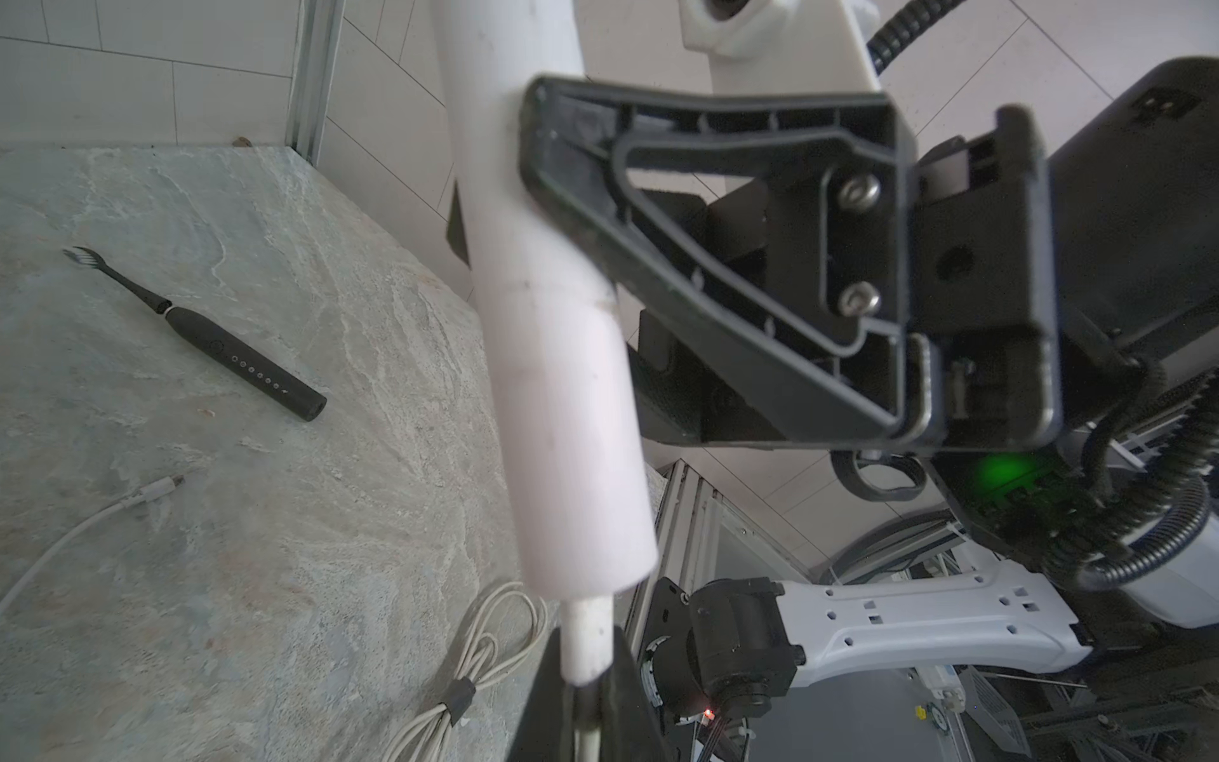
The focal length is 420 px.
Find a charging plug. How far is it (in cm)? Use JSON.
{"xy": [158, 491], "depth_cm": 28.4}
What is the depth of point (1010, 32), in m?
0.363
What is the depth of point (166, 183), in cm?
43.3
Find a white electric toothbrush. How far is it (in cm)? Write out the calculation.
Position in the image: (560, 394)
Edges: (483, 346), (619, 325)
Size in the image = √((619 - 483)² + (346 - 325)²) = 138 px
Real size ≈ 2.3 cm
Depth = focal length × real size / size in the image = 420 × 2.3 / 138 = 7.0 cm
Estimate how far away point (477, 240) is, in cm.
6.9
